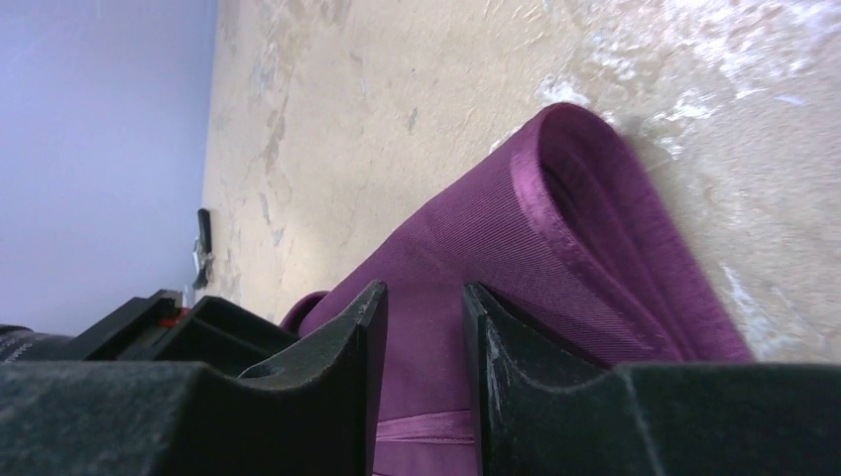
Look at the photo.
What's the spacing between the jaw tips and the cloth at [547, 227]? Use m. 0.061
